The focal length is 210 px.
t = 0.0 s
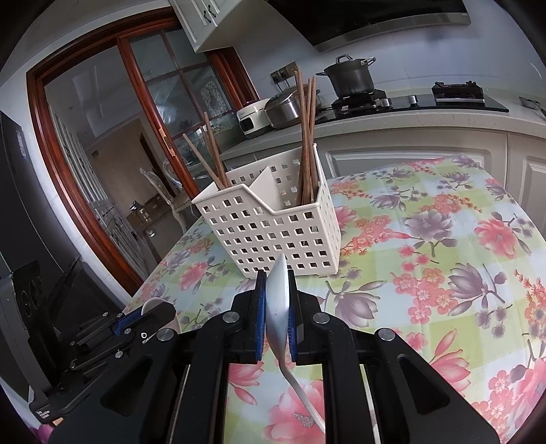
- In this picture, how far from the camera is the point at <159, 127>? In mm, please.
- 1160 mm
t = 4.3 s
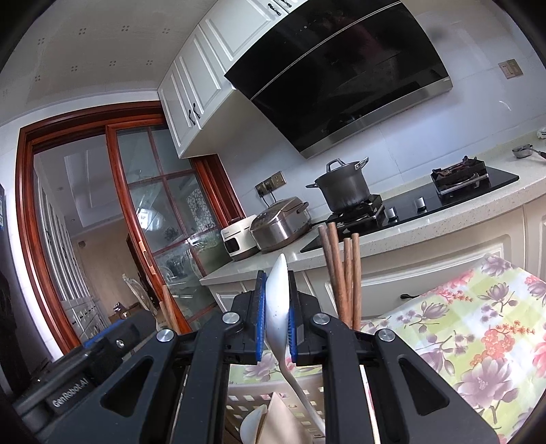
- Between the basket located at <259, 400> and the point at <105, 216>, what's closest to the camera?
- The basket located at <259, 400>
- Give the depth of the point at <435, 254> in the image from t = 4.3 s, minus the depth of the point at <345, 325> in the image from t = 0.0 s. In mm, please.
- 359 mm
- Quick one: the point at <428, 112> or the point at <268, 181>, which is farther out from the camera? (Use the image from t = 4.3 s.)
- The point at <268, 181>
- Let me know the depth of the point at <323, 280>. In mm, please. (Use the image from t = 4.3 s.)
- 688 mm
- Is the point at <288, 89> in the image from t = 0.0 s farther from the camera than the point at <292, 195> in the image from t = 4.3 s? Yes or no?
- No
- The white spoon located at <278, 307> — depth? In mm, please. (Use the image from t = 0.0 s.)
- 93 mm
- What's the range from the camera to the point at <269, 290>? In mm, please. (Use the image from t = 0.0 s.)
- 101 mm
